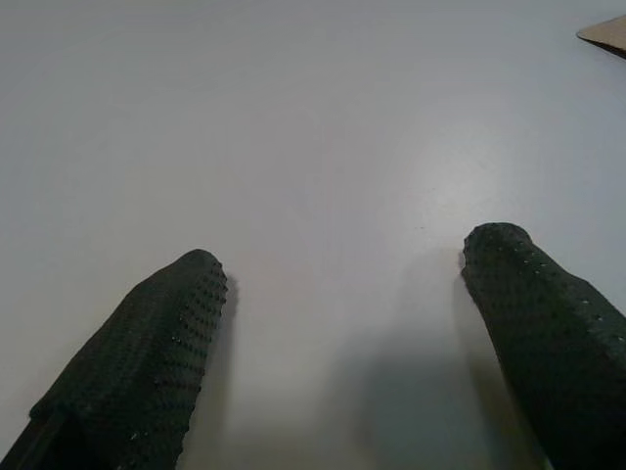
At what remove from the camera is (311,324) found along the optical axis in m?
0.10

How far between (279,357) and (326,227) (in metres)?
0.04

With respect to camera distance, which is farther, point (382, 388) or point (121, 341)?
point (382, 388)

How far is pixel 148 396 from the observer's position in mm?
63

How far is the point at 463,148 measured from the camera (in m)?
0.14

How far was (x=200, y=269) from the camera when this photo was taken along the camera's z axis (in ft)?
0.29

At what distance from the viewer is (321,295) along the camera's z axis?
10.7 centimetres

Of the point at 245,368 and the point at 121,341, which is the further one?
the point at 245,368

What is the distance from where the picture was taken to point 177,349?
69 millimetres

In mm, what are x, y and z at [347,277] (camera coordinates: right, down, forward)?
(8, 12, 109)

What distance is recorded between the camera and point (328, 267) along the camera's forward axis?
0.367 ft

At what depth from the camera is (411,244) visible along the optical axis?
0.374 ft

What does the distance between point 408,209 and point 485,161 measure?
3.3 centimetres

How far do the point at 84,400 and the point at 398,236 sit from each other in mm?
86

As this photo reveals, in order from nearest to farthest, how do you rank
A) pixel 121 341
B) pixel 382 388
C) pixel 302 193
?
1. pixel 121 341
2. pixel 382 388
3. pixel 302 193

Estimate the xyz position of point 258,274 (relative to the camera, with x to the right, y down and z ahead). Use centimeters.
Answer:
(-1.7, 1.1, 11.3)

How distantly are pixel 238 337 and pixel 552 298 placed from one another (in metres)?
0.07

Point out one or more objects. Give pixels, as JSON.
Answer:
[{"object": "cardboard tag", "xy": [606, 29]}]
